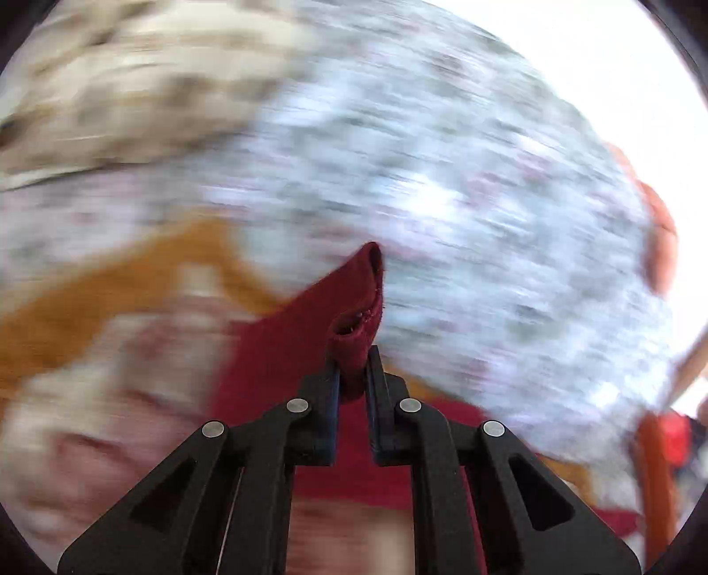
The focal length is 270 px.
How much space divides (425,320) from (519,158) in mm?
272

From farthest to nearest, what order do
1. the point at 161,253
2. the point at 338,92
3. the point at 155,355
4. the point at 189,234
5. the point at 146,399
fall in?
the point at 338,92
the point at 189,234
the point at 161,253
the point at 155,355
the point at 146,399

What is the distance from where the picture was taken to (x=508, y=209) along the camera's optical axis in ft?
1.07

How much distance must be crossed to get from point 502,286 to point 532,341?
0.11 meters

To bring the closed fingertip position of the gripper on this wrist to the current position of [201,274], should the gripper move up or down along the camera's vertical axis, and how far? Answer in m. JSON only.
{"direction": "up", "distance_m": 0.053}

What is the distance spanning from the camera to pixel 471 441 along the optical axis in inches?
2.59

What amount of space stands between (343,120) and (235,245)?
215 millimetres

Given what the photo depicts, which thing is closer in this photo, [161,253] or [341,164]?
[161,253]

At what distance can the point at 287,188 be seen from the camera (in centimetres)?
31.7

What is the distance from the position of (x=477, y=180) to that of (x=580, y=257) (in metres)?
0.23

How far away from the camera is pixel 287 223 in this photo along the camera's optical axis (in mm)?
326

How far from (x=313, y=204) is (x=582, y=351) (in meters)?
0.53

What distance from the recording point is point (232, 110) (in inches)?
9.64

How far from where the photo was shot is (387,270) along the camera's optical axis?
0.34 meters

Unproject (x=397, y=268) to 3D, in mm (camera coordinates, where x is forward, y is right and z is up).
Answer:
(338, 58, 27)

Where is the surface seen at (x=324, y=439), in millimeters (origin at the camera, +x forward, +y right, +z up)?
(69, -7, -42)

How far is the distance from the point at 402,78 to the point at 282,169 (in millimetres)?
210

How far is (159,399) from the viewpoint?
0.519 feet

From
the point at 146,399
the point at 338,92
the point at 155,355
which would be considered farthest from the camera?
the point at 338,92

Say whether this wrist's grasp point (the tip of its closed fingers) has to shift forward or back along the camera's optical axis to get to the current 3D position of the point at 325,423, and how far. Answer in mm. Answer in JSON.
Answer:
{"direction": "back", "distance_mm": 56}

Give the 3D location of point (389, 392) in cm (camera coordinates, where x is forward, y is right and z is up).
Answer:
(8.8, 1.3, -3.5)

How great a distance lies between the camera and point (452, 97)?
0.29m

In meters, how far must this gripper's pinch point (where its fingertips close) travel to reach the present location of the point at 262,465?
0.08

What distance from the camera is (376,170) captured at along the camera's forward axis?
0.32m

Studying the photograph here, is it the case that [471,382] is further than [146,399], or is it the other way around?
[471,382]

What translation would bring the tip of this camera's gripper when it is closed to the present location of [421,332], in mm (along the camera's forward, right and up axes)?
(222, 93, -22)

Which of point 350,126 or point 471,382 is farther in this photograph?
point 471,382
